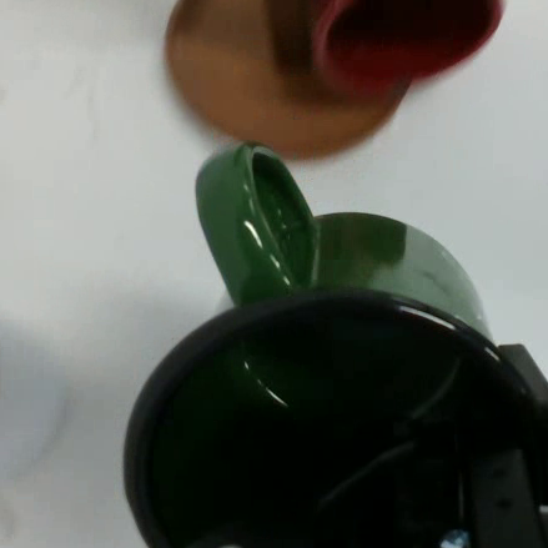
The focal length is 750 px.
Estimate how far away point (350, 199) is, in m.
0.451
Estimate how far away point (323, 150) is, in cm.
44.3
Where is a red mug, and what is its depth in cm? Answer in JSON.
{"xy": [375, 46], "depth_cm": 42.2}
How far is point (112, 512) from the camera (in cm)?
40.8
